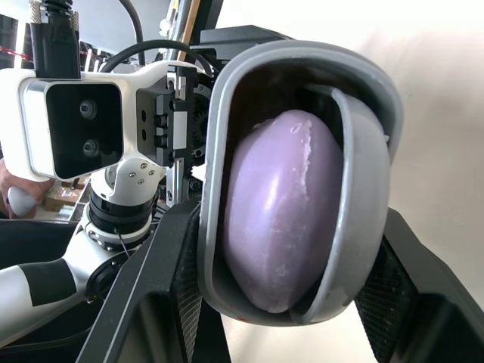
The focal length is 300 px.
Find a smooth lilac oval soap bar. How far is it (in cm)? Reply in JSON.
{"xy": [284, 185], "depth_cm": 5.6}
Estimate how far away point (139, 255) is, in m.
0.067
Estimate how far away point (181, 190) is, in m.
0.149
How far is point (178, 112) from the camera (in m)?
0.135
